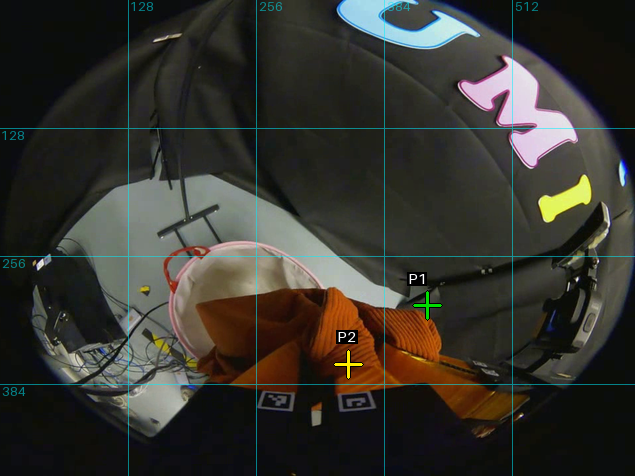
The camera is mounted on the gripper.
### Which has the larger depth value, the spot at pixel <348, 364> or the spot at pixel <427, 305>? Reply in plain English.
The spot at pixel <427, 305>, it's more distant.

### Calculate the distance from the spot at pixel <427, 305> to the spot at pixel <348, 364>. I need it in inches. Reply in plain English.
Estimated: 26.0 inches.

